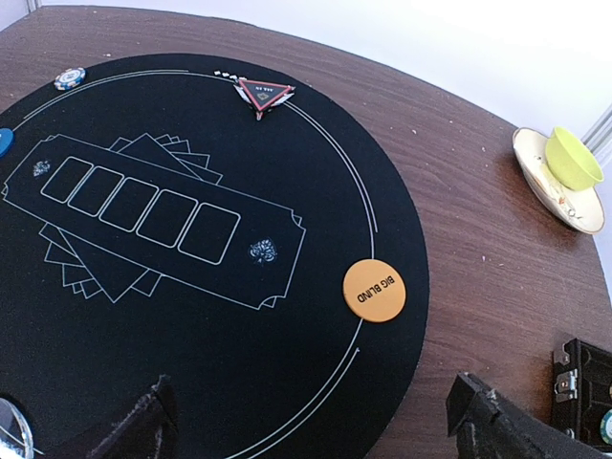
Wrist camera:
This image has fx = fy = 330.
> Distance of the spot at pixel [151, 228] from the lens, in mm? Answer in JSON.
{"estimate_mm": 219}
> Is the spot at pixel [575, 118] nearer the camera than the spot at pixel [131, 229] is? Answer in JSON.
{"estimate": false}
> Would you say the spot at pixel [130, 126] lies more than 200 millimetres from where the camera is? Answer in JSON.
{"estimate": true}
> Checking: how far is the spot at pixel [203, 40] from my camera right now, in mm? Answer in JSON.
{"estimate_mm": 389}
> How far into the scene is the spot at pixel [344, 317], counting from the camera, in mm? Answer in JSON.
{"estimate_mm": 216}
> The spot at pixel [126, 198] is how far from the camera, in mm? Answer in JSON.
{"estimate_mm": 227}
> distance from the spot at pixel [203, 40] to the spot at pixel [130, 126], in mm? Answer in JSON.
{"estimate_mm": 208}
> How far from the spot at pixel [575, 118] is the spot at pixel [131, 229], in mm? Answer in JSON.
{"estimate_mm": 673}
